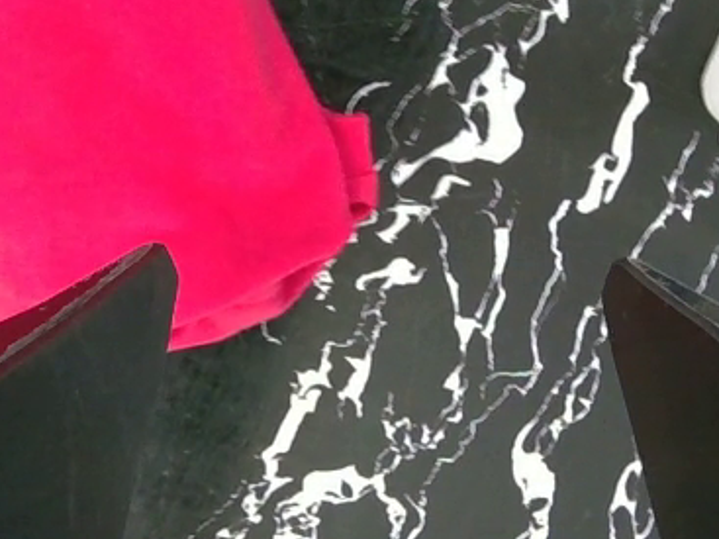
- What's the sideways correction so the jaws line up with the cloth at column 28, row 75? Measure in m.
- Left: 0.083 metres
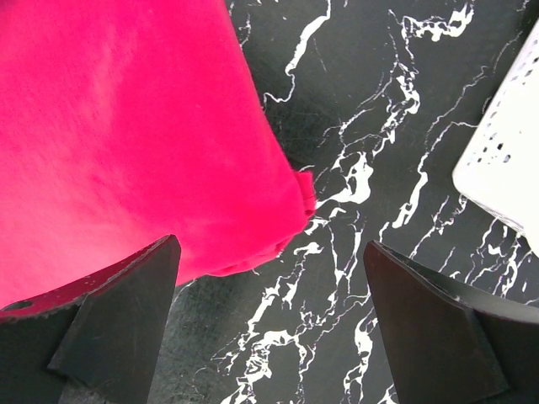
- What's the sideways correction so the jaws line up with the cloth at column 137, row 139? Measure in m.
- Left: 0.073 metres
